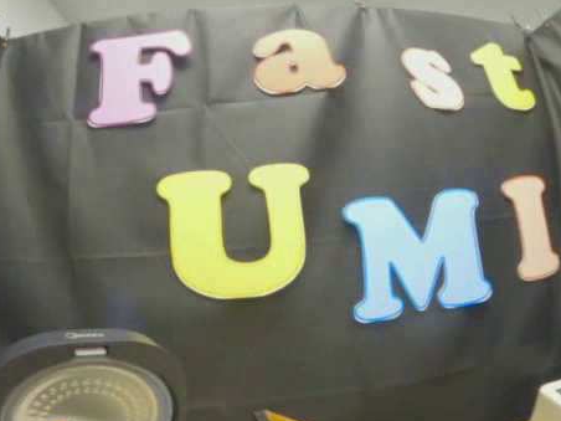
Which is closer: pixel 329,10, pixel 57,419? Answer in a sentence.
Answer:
Pixel 57,419 is closest.
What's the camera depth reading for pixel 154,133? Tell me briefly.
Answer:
99.3 cm, roughly.
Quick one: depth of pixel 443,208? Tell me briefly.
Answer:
Looks like 100.9 cm.
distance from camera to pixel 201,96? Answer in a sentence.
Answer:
Its depth is about 104.8 cm.
